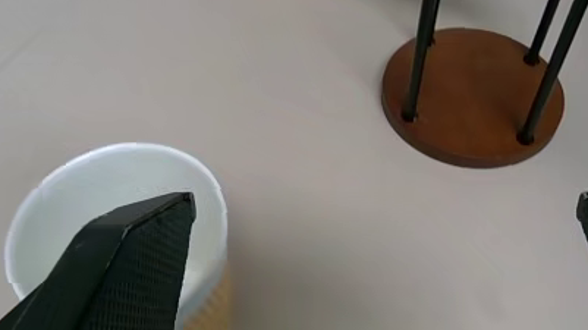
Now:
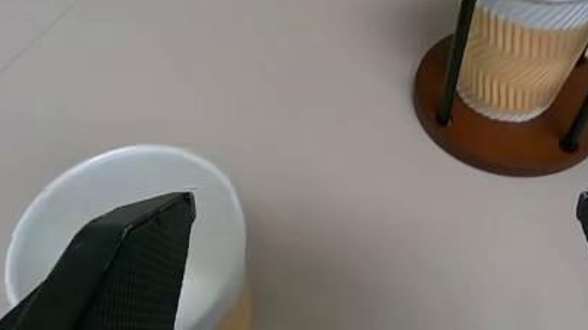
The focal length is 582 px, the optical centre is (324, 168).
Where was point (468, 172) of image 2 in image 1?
[433, 166]
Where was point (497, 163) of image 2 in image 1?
[460, 156]
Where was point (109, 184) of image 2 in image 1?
[98, 180]
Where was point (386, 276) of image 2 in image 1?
[359, 263]
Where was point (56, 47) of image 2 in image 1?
[37, 57]
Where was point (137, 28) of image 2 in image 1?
[115, 37]
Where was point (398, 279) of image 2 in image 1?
[370, 266]
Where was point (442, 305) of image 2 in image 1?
[411, 288]
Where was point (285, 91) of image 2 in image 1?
[259, 94]
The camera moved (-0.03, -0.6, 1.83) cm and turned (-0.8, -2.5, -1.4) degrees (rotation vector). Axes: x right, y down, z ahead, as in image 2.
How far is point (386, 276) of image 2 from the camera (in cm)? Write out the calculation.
In image 1: (359, 263)
Lens distortion: small
Corrected for the turn = (359, 263) rotated by (0.8, 2.5, 1.4) degrees = (382, 256)
Parallax in y = 256 - 276 = -20 px
Pixels from centre = 256 - 168 = 88 px
Depth = (focal length × move down - pixels from centre × move ahead) / parallax = (582 × (-0.6) - 88 × 1.83) / (-20) = (-349.2 - 161.04) / (-20) = -510.24 / (-20) = 25.5 cm
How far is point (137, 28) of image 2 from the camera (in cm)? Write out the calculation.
In image 1: (115, 37)
Lens distortion: small
Corrected for the turn = (115, 37) rotated by (0.8, 2.5, 1.4) degrees = (146, 26)
Parallax in x = 146 - 137 = 9 px, too small to triangulate
Depth by eye ≈ 36.6 cm
